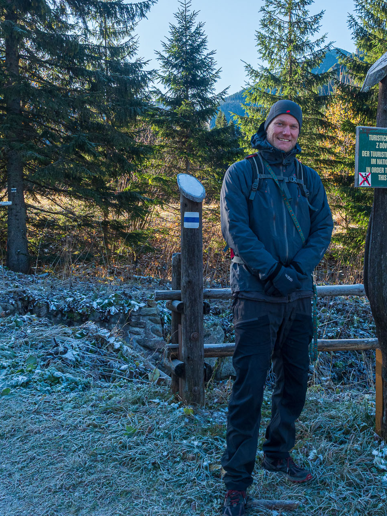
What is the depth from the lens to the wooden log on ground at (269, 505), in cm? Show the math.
Opposite edges: (246, 504), (298, 505)
True size across the line of sight ≈ 34.5 cm
Size in pixels = sqrt((298 - 246)^2 + (505 - 504)^2) = 52 px
Focal length ≈ 440 px
Distance = focal length * true size / size in pixels = 440 * 34.5 / 52 = 291.9 cm
